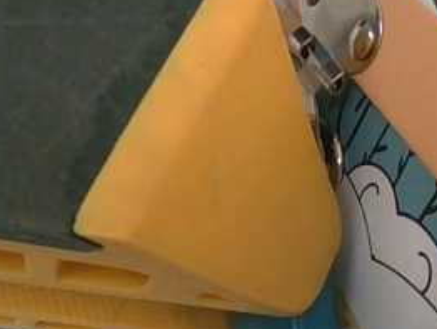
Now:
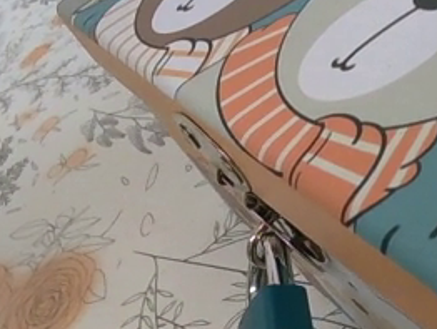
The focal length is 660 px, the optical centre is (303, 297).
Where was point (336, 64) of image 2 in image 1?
moved
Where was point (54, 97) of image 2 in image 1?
hidden
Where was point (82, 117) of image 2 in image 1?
hidden
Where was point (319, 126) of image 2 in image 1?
moved
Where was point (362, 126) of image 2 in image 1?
moved
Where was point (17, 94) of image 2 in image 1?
out of view
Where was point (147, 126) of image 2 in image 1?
hidden
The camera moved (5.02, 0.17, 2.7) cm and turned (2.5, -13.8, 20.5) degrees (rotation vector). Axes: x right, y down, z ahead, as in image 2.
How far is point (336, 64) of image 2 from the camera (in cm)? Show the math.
Same point in image 1: it moved, so can't triangulate
Depth ≈ 8.0 cm
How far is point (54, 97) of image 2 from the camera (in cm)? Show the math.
Same point in image 1: hidden, so can't triangulate
Depth ≈ 31.9 cm
